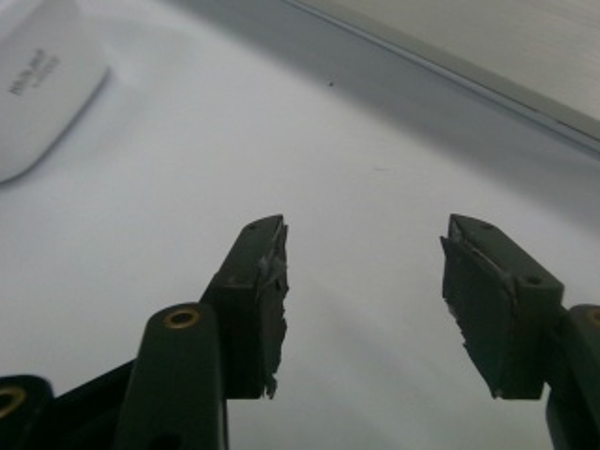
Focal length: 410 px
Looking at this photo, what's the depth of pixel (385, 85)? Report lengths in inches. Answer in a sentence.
From the viewpoint of this photo, pixel (385, 85) is 8.4 inches away.
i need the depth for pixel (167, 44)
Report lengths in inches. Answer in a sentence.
The distance between the lens and pixel (167, 44) is 10.1 inches.
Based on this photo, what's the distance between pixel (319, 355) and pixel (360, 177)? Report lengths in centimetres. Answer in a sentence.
The distance of pixel (319, 355) from pixel (360, 177) is about 8.2 centimetres.
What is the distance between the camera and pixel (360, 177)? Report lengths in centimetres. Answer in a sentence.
Pixel (360, 177) appears at a camera distance of 18.7 centimetres.
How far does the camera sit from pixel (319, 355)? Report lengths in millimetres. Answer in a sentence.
The estimated depth of pixel (319, 355) from the camera is 150 millimetres.
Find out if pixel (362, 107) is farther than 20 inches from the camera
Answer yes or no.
No
